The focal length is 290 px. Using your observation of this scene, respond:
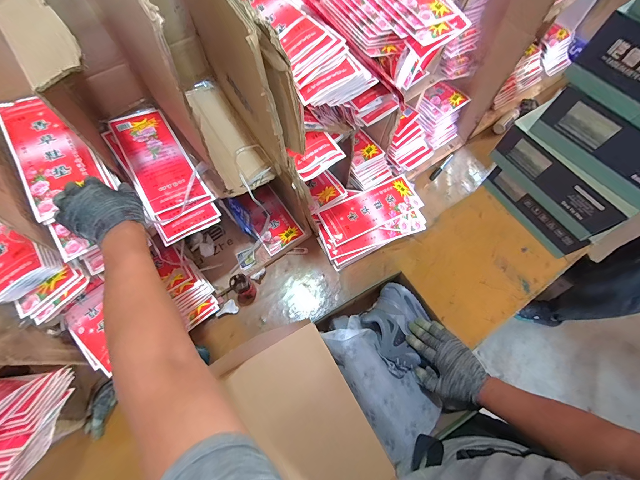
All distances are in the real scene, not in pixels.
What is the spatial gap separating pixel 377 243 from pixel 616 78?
1.876 feet

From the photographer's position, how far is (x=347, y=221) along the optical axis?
0.82 metres

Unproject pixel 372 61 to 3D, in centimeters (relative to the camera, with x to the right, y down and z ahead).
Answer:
(10.7, -36.5, 58.4)

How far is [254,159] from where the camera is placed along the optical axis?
720 mm

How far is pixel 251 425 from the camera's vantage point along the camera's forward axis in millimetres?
580

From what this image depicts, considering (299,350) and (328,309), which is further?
(328,309)

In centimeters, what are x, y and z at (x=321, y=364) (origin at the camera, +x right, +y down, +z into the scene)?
(0.4, 27.2, 62.5)

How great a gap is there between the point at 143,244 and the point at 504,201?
3.219 feet

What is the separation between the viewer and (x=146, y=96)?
71.1 cm

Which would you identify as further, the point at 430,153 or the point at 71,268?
the point at 430,153

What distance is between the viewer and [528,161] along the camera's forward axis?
2.401 ft

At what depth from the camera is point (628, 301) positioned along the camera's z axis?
3.700 feet

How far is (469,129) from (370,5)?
1.927 feet

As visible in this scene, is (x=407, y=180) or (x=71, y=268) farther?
(x=407, y=180)

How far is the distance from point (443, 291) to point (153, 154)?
83.0cm

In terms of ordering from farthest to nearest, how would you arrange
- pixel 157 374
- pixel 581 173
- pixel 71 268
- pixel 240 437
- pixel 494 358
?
pixel 494 358 → pixel 581 173 → pixel 71 268 → pixel 157 374 → pixel 240 437

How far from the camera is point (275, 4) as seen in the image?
0.58 m

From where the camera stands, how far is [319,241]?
0.86 meters

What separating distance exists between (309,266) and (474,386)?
483mm

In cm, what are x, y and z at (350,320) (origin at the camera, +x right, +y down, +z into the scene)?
(7.5, 19.7, 69.8)

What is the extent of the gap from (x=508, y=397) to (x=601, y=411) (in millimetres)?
1564

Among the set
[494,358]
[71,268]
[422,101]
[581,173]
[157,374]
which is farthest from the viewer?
[494,358]

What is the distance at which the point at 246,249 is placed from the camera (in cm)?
82.6
